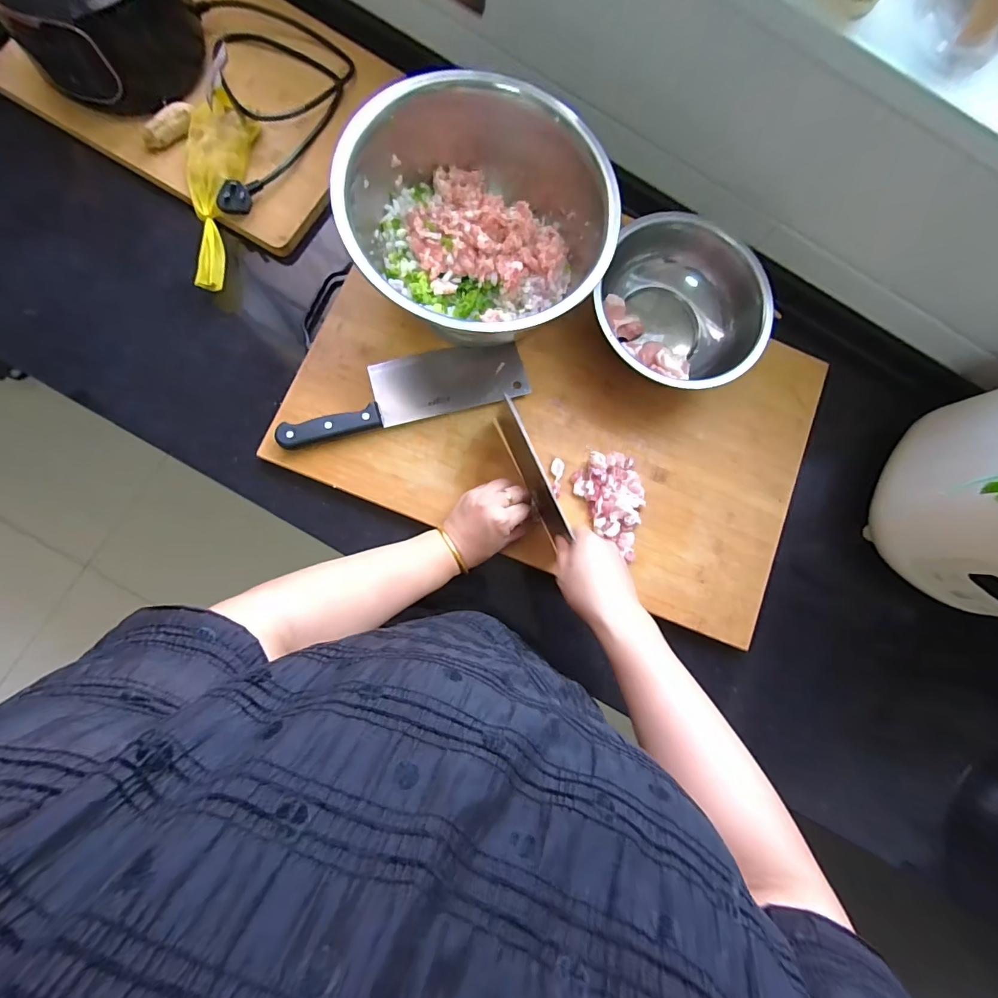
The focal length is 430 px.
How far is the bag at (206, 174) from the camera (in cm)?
49.4
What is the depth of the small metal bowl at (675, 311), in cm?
49.7
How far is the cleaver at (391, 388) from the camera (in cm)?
49.1
